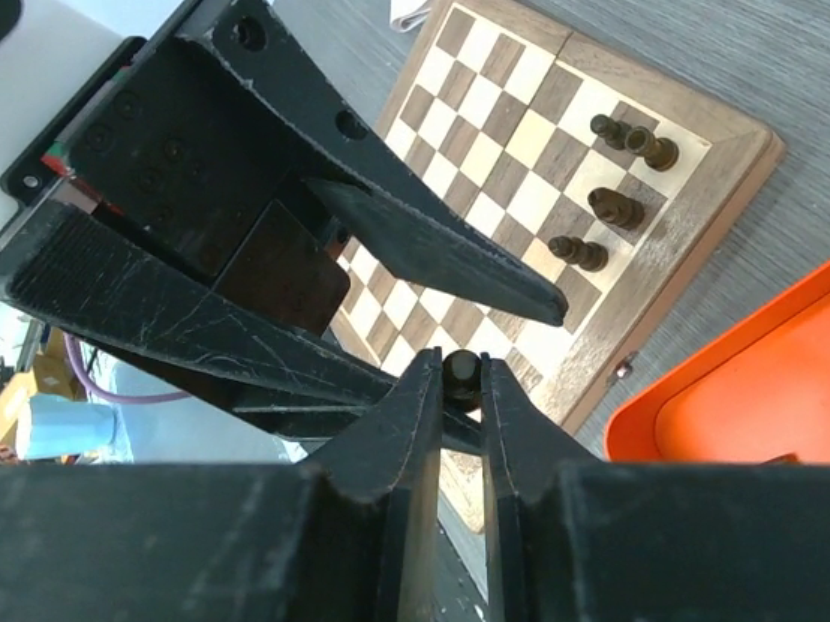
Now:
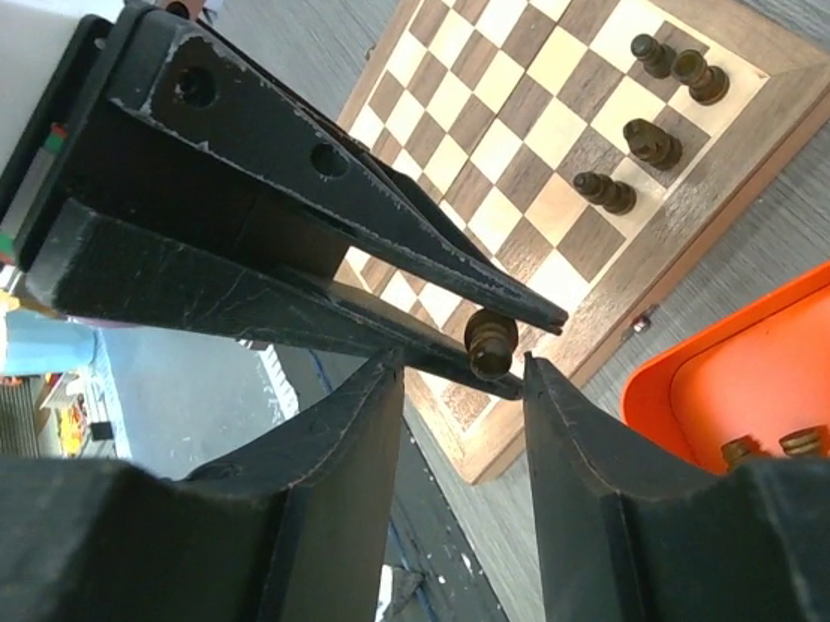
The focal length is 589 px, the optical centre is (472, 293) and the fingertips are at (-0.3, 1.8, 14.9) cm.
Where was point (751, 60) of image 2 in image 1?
[695, 131]
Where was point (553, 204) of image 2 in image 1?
[536, 265]
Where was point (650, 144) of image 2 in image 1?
[613, 209]
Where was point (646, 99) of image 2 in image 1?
[610, 168]
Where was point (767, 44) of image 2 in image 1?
[707, 116]
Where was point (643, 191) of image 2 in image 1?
[613, 249]
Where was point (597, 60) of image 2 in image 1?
[565, 137]
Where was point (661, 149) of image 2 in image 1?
[623, 212]
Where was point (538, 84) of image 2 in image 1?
[516, 160]
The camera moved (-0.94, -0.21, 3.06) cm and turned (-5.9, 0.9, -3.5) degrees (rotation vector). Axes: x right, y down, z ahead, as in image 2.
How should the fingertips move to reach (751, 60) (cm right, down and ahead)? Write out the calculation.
In image 1: (695, 131)
Lens distortion: small
Without the rotation = (695, 131) rotated by (5.9, -0.9, 3.5) degrees = (703, 79)
Shift in x = 703 − 751 = -48 px
Pixels from centre = 703 − 472 = 231 px
Depth = (focal length × move right − pixels from centre × move ahead) / shift = (589 × (-0.94) − 231 × 3.06) / (-48) = (-553.66 − 706.86) / (-48) = -1260.52 / (-48) = 26.3 cm
Right of the camera ≈ 12.5 cm
Down from the camera ≈ -10.5 cm
Offset = (right, down, depth) − fingertips = (12.5, -10.5, 26.3) − (-0.3, 1.8, 14.9) = (12.8, -12.3, 11.4) cm
Between the fingers? no
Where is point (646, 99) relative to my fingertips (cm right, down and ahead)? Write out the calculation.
In image 1: (610, 168)
Lens distortion: small
Without the rotation = (610, 168) rotated by (5.9, -0.9, 3.5) degrees = (613, 112)
Shift in x = 613 − 646 = -33 px
Pixels from centre = 613 − 472 = 141 px
Depth = (focal length × move right − pixels from centre × move ahead) / shift = (589 × (-0.94) − 141 × 3.06) / (-33) = (-553.66 − 431.46) / (-33) = -985.12 / (-33) = 29.9 cm
Right of the camera = (x − centre x) × depth / focal length = (646 − 472) × 29.9 / 589 = 8.8 cm
Down from the camera = (y − centre y) × depth / focal length = (99 − 293) × 29.9 / 589 = -9.8 cm
Offset = (right, down, depth) − fingertips = (8.8, -9.8, 29.9) − (-0.3, 1.8, 14.9) = (9.1, -11.6, 15.0) cm
Between the fingers? no
